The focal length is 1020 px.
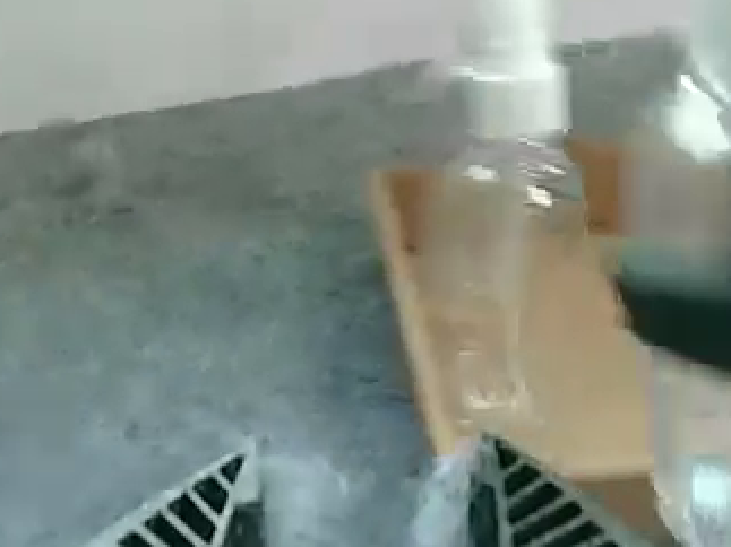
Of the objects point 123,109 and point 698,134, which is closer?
point 698,134

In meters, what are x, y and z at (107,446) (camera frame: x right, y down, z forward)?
(-0.085, 0.057, 0.332)

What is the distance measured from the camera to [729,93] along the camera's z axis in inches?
5.36

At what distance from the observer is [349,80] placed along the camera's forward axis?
501 millimetres

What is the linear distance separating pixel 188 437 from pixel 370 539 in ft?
0.238

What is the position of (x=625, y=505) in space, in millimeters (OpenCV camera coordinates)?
(70, 62, 276)

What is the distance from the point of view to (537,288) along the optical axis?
381mm

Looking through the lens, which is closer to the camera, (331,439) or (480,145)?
(480,145)

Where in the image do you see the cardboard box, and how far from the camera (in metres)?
(591, 378), 0.345 metres

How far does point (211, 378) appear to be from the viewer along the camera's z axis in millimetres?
353

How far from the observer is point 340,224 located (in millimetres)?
416

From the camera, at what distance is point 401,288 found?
12.79 inches

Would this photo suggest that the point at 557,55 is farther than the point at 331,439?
Yes

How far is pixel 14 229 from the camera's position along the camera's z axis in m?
0.422

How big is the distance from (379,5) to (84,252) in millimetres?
189

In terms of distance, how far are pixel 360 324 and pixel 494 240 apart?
0.091 m

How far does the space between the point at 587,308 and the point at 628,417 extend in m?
0.052

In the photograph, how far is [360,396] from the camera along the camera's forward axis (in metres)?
0.344
